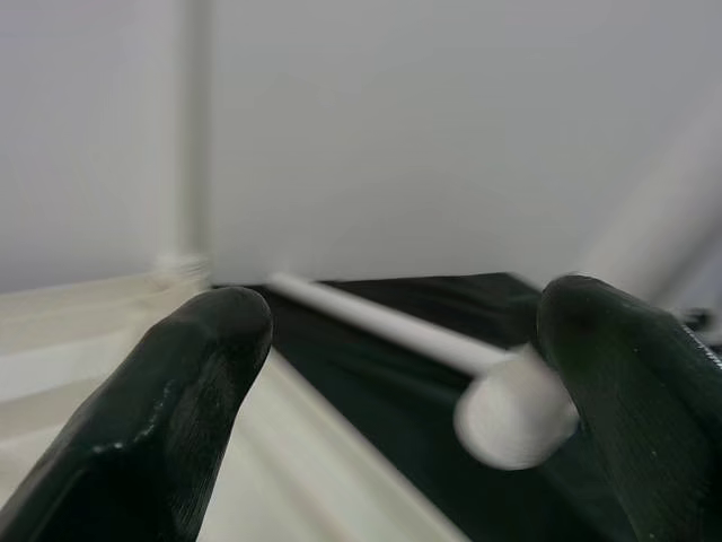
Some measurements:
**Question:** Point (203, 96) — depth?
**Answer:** 44.6 cm.

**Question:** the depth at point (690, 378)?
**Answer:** 6.1 cm.

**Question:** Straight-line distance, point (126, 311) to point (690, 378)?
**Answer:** 45.8 cm.

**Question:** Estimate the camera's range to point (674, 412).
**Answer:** 6.1 cm.

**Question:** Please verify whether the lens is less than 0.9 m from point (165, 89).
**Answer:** Yes.

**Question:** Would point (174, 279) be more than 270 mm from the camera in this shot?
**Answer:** Yes.

